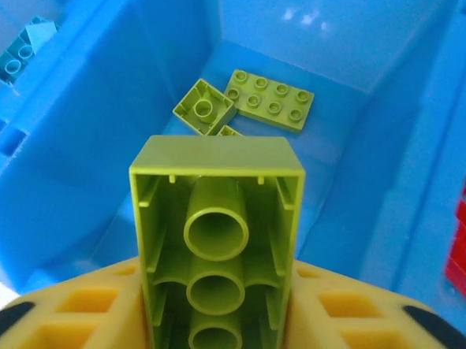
What movement along the gripper's own three axes takes its tips to the lime green brick at (216, 208)?
1. left by 0.000 meters / up by 0.034 meters / back by 0.015 meters 2. left by 0.000 meters / down by 0.034 meters / back by 0.015 meters
-> 1
